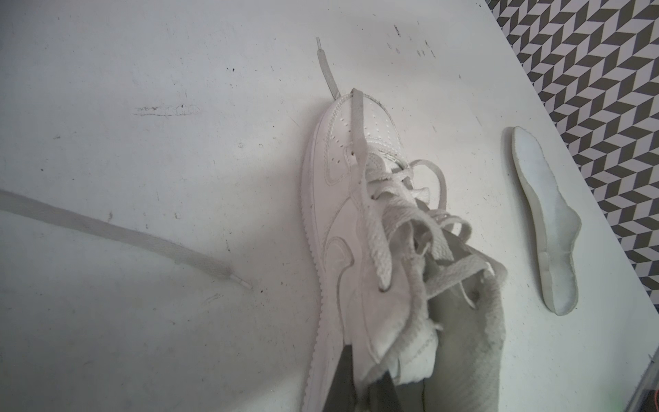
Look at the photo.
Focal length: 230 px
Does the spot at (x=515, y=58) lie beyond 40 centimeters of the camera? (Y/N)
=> Y
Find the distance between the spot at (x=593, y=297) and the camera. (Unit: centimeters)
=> 32.5 centimeters
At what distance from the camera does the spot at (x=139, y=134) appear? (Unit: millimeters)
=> 170 millimeters
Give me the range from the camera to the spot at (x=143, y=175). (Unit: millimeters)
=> 162 millimeters
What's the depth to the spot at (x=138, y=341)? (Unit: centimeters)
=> 13.5 centimeters
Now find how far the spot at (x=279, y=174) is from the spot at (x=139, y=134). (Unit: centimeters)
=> 10.2 centimeters
